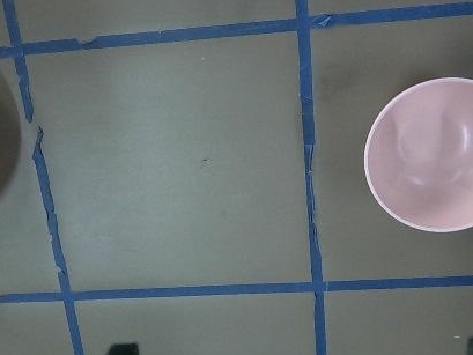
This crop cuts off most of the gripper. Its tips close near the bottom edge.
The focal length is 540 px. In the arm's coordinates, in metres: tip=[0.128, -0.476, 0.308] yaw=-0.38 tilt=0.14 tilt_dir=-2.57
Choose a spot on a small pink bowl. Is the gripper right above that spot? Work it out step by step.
Small pink bowl: pixel (446, 153)
Where the gripper would land: (305, 149)
Error right in the image ~ 0.117 m
Error up in the image ~ -0.003 m
Image right, in the arm's axes = (cos(yaw), sin(yaw)) = (cos(-0.38), sin(-0.38)) = (0.929, -0.371)
Image up, in the arm's axes = (-sin(yaw), cos(yaw)) = (0.371, 0.929)
Move = error right * image right + error up * image up = 0.117 * (0.929, -0.371) + (-0.003) * (0.371, 0.929) = (0.108, -0.046) m
New position = tip + move = (0.128, -0.476) + (0.108, -0.046) = (0.236, -0.522) m
Distance to move = sqrt(0.108**2 + (-0.046)**2) = 0.117 m
Lined up (within 0.02 m)? 0.117 >= 0.02, so no
